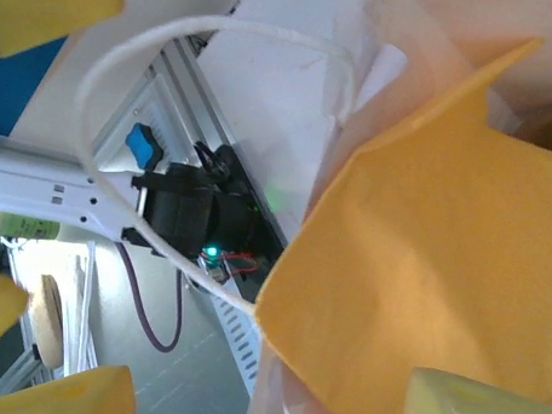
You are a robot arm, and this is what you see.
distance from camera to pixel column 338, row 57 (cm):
17.0
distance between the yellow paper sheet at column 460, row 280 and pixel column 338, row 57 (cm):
11.0
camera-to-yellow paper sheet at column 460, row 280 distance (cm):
20.9
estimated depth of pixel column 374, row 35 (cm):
18.1
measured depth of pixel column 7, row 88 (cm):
63.7
